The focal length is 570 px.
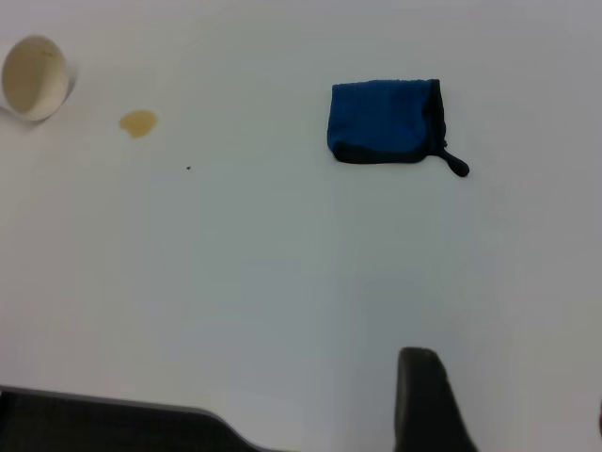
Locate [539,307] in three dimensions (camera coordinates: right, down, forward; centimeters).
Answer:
(21.5, 6.8, 51.0)

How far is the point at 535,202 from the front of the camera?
0.571 m

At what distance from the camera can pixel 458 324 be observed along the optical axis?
0.502m

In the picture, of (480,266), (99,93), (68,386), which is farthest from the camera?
(99,93)

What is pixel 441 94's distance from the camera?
656 millimetres

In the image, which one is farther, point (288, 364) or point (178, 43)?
point (178, 43)

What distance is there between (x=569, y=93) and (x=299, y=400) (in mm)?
461

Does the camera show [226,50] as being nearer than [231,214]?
No

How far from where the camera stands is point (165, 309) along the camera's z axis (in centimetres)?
51.5

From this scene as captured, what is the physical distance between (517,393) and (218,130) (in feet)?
1.291

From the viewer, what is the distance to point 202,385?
477 millimetres

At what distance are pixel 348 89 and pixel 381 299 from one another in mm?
258

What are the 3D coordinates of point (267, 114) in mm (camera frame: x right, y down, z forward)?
(-32, -131, 642)

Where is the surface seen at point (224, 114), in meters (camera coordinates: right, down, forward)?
(-0.080, -0.131, 0.643)

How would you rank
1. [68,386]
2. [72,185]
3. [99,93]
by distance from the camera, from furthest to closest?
[99,93], [72,185], [68,386]

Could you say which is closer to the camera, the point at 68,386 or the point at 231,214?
the point at 68,386

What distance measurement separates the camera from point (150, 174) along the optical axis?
1.962ft

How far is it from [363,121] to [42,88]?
35.3cm

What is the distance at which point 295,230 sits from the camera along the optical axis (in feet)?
1.831

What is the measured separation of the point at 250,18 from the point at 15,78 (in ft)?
0.955

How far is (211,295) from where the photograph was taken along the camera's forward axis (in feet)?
1.712

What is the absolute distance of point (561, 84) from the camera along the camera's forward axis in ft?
2.164

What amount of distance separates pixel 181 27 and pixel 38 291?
379 millimetres
